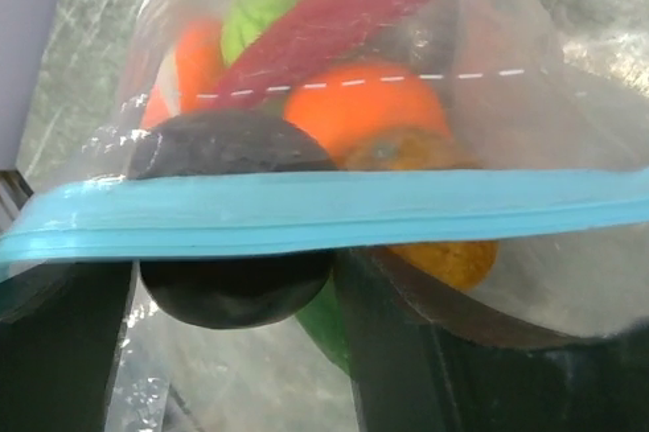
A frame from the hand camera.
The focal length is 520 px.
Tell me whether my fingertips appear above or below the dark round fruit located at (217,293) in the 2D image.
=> above
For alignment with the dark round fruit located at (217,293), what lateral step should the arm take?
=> 0.003 m left
